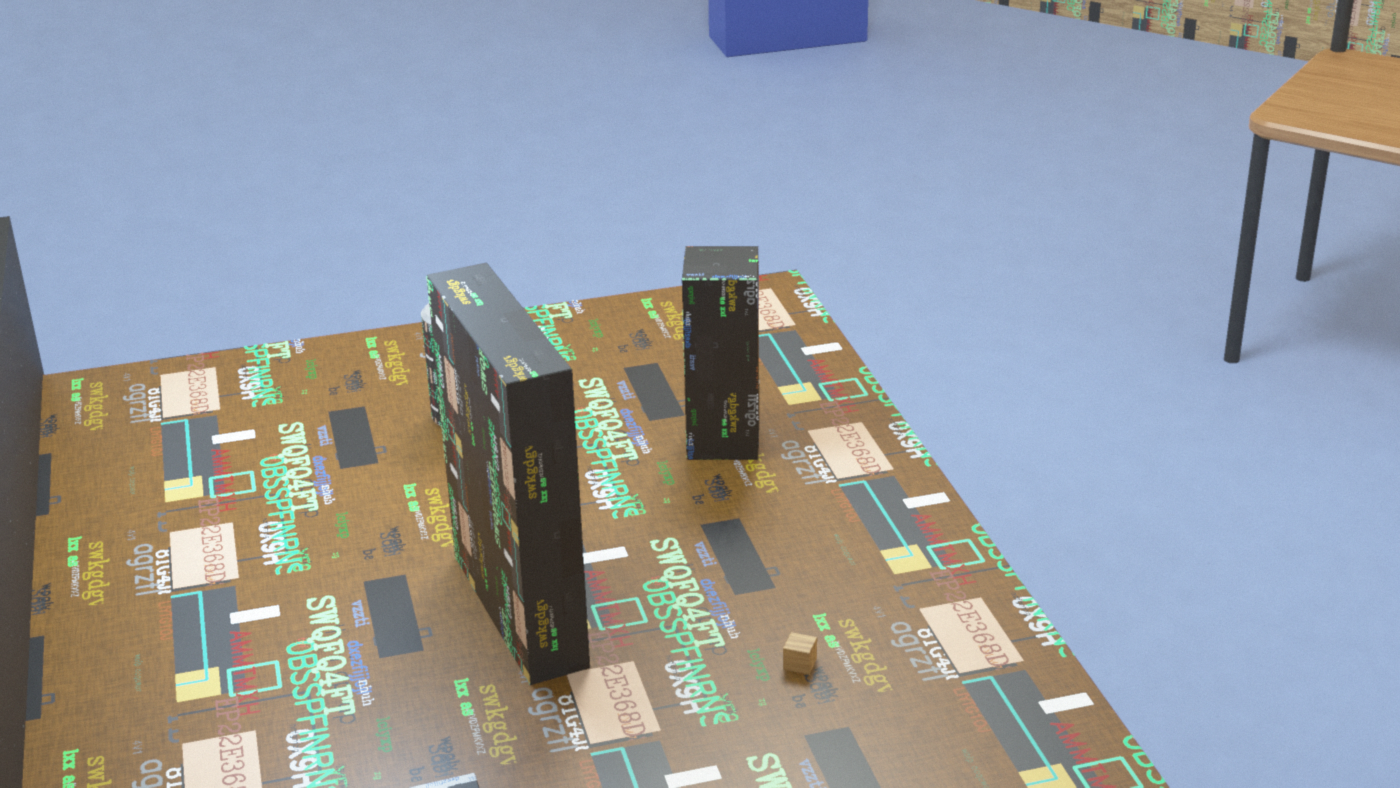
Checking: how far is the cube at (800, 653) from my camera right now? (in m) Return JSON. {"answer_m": 1.54}
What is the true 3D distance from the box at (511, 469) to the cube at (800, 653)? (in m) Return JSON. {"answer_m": 0.29}
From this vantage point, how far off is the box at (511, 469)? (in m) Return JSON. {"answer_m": 1.44}
